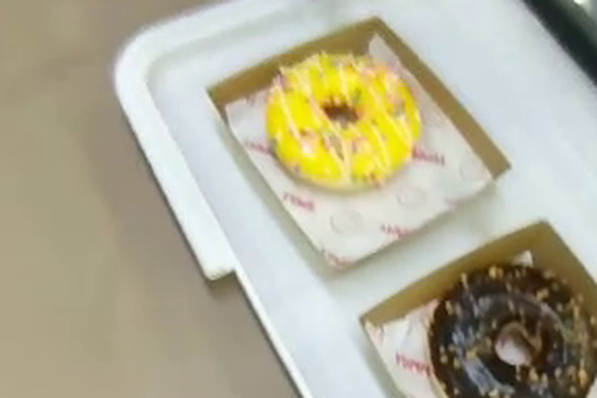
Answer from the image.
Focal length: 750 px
I'm about to grab the yellow sprinkled donut seen at (340,115). How wide is it, in centimeters?

My estimate is 9.0 cm.

